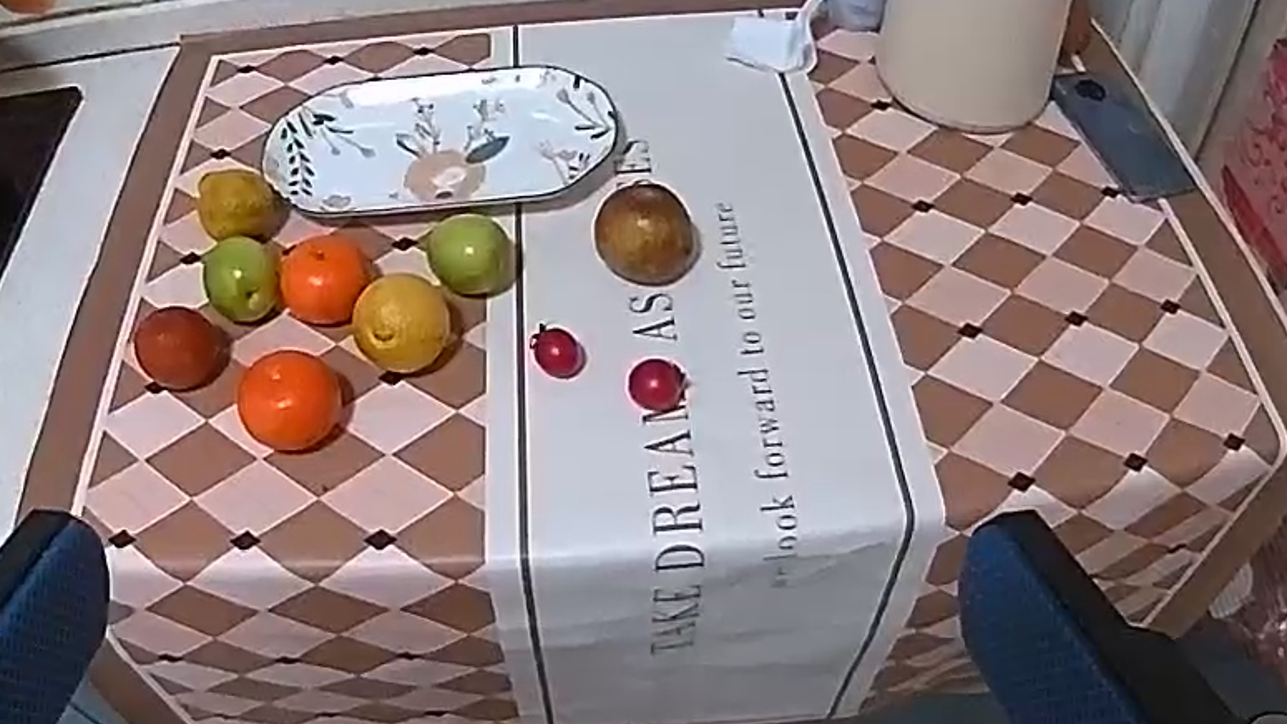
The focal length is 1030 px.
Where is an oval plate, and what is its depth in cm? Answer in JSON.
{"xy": [517, 135], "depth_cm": 82.3}
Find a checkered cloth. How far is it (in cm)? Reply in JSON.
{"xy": [304, 600], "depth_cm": 59.0}
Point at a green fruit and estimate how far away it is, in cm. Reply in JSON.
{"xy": [470, 254], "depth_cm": 69.6}
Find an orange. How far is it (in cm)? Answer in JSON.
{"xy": [286, 397], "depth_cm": 62.0}
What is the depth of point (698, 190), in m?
0.775
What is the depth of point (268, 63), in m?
0.938
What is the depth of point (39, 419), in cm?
66.3
